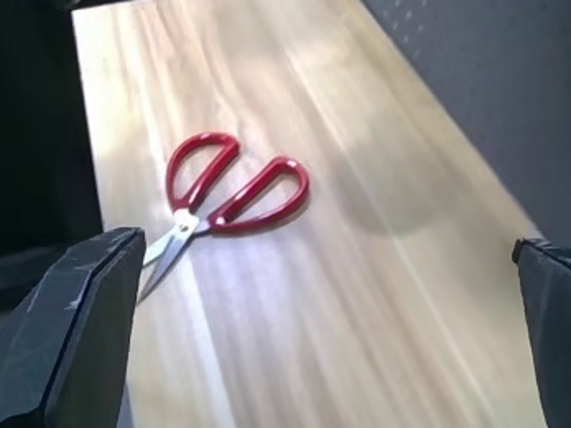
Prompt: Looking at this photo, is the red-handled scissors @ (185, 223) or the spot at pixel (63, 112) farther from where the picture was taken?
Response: spot at pixel (63, 112)

